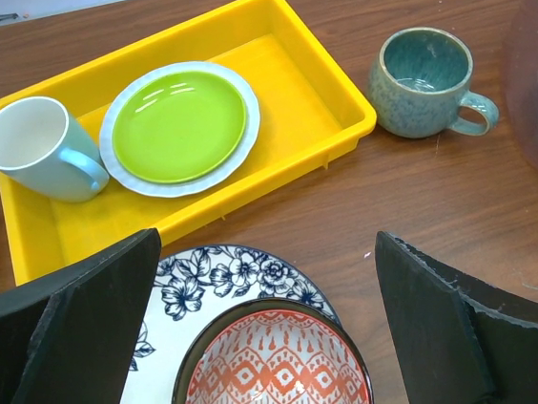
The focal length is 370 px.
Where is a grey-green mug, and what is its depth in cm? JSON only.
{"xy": [421, 72], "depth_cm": 44.8}
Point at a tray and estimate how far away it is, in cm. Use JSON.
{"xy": [315, 113], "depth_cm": 45.5}
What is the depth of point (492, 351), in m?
0.067
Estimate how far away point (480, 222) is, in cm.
38.3
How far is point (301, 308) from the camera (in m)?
0.259
